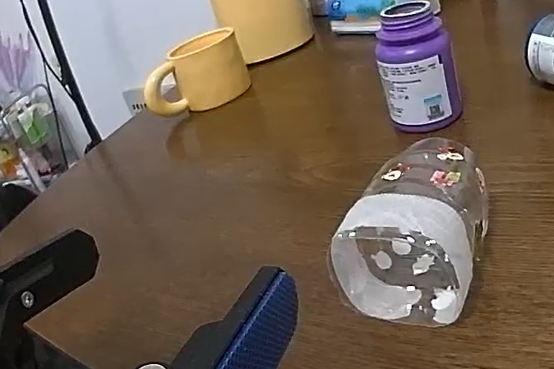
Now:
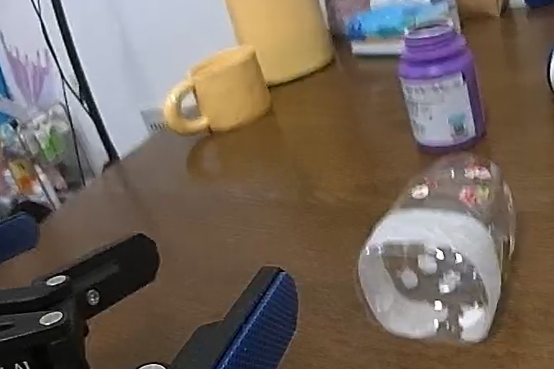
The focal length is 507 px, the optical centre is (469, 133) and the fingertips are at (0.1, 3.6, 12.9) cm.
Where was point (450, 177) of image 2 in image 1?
[423, 160]
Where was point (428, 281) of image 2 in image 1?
[402, 263]
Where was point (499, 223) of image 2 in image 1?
[471, 206]
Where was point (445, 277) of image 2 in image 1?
[418, 259]
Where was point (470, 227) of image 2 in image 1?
[441, 211]
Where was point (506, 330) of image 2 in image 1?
[479, 313]
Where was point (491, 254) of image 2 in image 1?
[461, 238]
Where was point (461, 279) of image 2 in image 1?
[434, 262]
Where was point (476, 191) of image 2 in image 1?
[447, 174]
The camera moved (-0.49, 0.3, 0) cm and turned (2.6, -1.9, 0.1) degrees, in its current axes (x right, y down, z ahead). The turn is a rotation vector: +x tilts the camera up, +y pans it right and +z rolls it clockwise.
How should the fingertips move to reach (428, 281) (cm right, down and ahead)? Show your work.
In image 1: (402, 263)
Lens distortion: small
Without the rotation = (402, 263) rotated by (-2.6, 1.9, -0.1) degrees = (419, 287)
Shift in x = 419 - 428 = -9 px, too small to triangulate
Depth ~ 23.2 cm
Right of the camera ~ -1.9 cm
Down from the camera ~ 7.0 cm
Offset = (right, down, depth) - fingertips = (-1.9, 7.0, 23.2) - (0.1, 3.6, 12.9) = (-2.0, 3.4, 10.3) cm
If I closed now, would that point be between the fingertips? no
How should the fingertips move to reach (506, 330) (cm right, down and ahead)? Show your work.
In image 1: (479, 313)
Lens distortion: too large to triangulate
Depth ~ 24.0 cm
Right of the camera ~ 1.8 cm
Down from the camera ~ 9.9 cm
Offset = (right, down, depth) - fingertips = (1.8, 9.9, 24.0) - (0.1, 3.6, 12.9) = (1.7, 6.3, 11.1) cm
If I closed now, would that point be between the fingertips? no
